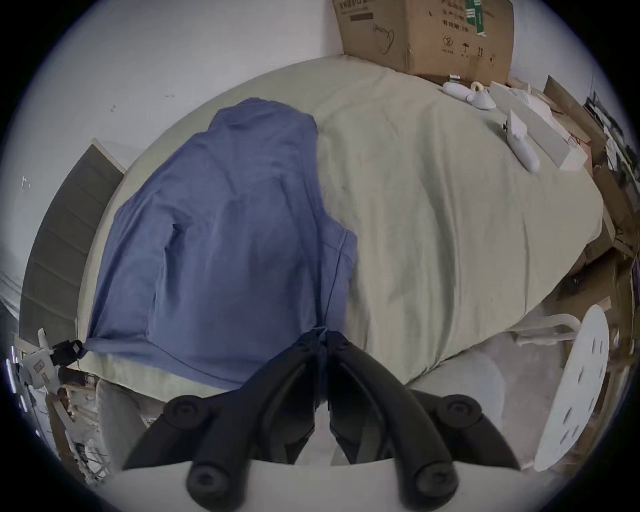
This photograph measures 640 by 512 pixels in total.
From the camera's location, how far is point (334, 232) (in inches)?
6.54

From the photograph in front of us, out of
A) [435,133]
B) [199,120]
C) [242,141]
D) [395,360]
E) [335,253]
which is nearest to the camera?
[395,360]

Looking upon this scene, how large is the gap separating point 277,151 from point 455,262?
9.54 inches

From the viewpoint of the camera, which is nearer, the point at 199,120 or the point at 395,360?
the point at 395,360

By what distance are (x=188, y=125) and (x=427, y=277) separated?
86.4 cm

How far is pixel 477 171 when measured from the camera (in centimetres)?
16.3

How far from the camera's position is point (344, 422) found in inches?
2.68

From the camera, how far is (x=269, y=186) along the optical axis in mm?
204

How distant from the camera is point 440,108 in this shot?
22.9 centimetres

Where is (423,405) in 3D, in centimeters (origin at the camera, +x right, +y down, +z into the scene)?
(3.6, 5.2, 4.6)

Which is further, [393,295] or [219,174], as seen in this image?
[219,174]

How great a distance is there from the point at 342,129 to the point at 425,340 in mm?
276

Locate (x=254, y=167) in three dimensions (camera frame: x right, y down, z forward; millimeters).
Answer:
(-86, -118, 223)

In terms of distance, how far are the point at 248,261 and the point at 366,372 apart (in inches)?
5.70

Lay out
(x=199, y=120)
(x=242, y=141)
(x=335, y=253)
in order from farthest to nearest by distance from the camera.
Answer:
(x=199, y=120)
(x=242, y=141)
(x=335, y=253)

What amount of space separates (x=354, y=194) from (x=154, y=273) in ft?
0.90

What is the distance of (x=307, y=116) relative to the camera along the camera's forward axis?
252 millimetres

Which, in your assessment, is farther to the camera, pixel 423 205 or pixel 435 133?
pixel 435 133

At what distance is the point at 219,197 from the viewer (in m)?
0.22

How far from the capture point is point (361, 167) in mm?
195

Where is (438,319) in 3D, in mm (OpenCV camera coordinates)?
(92, 49, 124)

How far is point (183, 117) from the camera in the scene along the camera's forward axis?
0.66m

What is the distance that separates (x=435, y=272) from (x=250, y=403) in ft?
0.50
